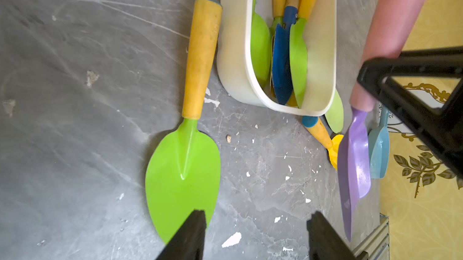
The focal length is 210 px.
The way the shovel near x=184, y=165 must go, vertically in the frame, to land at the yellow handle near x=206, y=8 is up.
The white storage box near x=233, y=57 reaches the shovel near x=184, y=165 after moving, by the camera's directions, 4.6cm left, 9.2cm down and 0.5cm forward.
